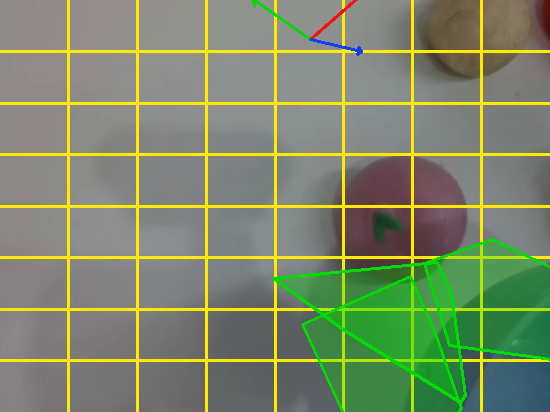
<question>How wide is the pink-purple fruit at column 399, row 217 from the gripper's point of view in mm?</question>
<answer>65</answer>
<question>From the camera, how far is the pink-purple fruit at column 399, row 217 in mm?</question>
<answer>251</answer>
